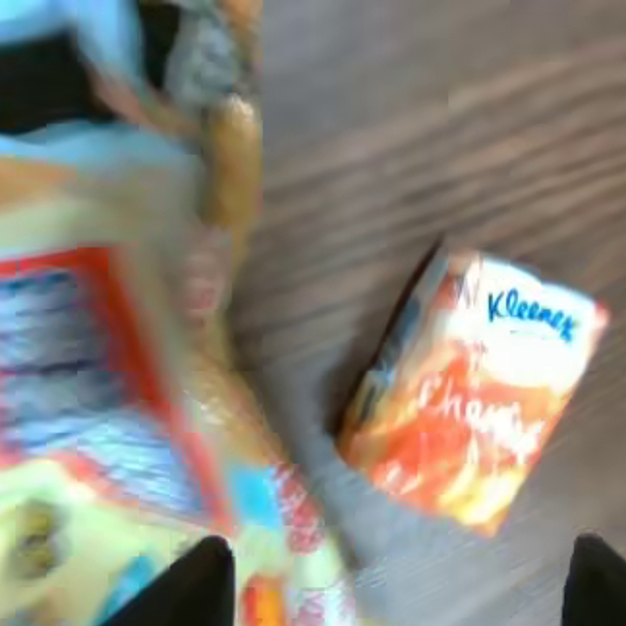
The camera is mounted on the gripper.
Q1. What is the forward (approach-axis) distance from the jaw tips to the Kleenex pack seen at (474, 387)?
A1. 7.8 centimetres.

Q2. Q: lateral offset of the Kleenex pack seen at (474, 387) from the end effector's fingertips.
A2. 2.4 centimetres right.

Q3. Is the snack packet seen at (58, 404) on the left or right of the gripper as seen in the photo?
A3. Left.

